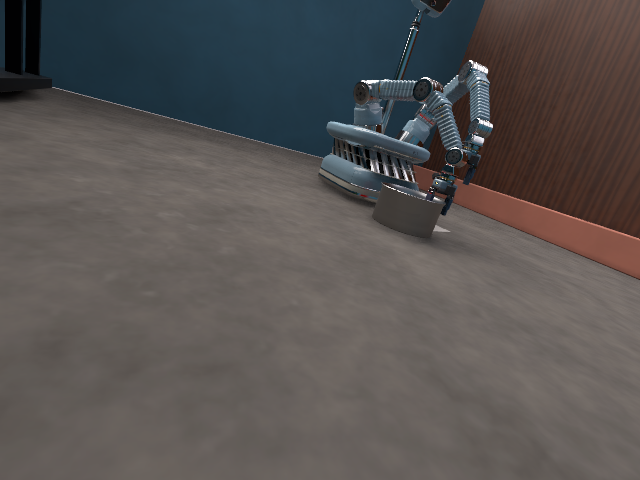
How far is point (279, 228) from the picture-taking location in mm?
916

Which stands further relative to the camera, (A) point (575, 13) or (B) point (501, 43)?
(B) point (501, 43)

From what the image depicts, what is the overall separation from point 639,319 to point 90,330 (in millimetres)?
1531

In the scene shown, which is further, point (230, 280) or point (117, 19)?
point (117, 19)

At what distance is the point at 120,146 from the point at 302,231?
0.89 m

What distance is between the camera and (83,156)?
3.362 feet

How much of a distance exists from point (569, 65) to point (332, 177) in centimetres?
224.6

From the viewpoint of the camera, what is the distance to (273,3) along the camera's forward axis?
2.98 metres

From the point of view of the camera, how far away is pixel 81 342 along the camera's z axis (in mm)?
355

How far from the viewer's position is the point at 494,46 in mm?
3169

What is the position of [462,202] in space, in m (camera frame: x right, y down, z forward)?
(1.328, -0.350, 3.100)

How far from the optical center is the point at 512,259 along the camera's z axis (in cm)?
144.9

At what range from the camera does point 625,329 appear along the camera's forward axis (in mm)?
964

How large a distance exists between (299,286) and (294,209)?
57.7 cm

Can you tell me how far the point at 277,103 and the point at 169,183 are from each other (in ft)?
8.56

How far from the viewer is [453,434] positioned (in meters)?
0.39

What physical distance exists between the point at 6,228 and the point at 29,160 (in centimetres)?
45.1

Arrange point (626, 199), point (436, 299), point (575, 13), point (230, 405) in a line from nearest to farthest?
point (230, 405) < point (436, 299) < point (626, 199) < point (575, 13)

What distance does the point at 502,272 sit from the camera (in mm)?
1178

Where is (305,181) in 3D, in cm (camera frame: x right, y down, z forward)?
(-7.9, -32.0, 182.1)

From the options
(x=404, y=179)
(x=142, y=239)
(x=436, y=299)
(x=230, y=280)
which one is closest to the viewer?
(x=230, y=280)

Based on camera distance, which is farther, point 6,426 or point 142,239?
point 142,239

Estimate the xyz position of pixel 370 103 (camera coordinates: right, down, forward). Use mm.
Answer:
(249, -674, 1642)
